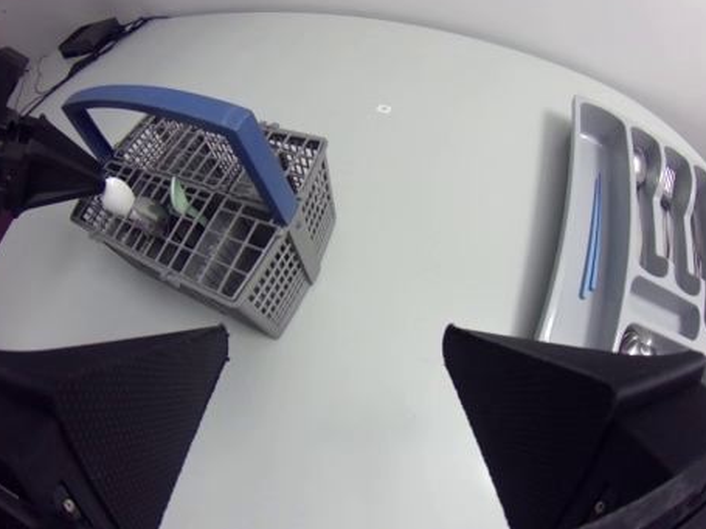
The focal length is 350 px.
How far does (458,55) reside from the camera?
19.60 inches

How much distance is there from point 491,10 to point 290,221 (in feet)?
1.811

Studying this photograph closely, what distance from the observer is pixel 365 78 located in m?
0.478

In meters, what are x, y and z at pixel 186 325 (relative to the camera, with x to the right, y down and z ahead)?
(-0.173, 0.065, 0.337)

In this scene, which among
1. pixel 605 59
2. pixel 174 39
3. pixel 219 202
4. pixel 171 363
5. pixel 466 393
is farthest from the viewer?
pixel 174 39

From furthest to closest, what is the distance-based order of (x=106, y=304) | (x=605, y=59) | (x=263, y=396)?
(x=605, y=59) > (x=106, y=304) > (x=263, y=396)

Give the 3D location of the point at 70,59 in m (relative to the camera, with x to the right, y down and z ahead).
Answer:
(-0.881, -0.628, 0.691)

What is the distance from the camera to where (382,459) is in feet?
0.904

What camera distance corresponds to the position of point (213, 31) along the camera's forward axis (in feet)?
1.965

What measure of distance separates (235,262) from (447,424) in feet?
0.738

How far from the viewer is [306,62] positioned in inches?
19.93

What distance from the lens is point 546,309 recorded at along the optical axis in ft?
0.933

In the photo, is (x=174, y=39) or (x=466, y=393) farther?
(x=174, y=39)

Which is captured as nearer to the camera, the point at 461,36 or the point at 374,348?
the point at 374,348

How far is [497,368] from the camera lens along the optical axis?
0.083 meters

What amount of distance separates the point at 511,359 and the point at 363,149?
0.377 meters

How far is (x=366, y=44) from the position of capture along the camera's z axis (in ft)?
1.706

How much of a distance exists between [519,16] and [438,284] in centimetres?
50.8

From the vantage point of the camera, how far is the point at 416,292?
1.109ft

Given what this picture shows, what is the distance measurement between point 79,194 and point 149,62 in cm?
57.9

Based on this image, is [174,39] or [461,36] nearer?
[461,36]

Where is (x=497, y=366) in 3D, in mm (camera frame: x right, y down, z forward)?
(37, 26, 83)

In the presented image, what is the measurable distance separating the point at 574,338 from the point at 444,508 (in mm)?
206
